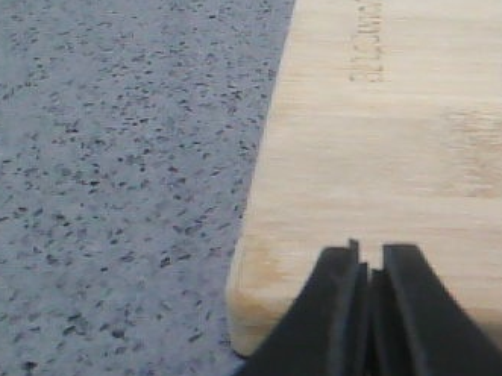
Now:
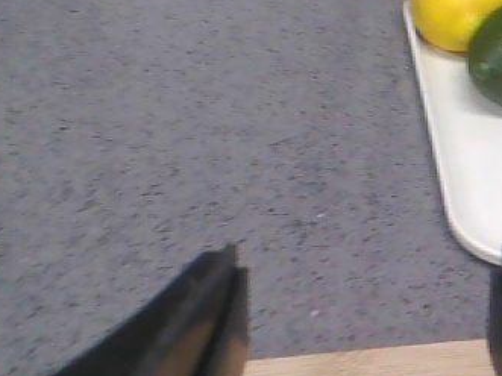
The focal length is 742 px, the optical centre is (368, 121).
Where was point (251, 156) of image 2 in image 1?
out of view
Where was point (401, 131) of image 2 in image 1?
out of view
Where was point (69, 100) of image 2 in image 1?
out of view
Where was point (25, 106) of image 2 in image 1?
out of view
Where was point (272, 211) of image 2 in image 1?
out of view
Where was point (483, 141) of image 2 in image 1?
out of view
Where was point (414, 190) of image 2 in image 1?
out of view
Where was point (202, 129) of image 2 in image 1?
out of view
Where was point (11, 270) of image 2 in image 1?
out of view
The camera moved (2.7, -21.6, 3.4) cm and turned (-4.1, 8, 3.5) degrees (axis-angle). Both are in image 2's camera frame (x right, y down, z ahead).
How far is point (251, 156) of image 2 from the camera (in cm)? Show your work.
Same point in image 1: out of view, so can't triangulate
Depth by eye ≈ 41.6 cm
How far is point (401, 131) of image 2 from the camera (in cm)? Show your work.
Same point in image 1: out of view, so can't triangulate
Depth by eye ≈ 43.9 cm
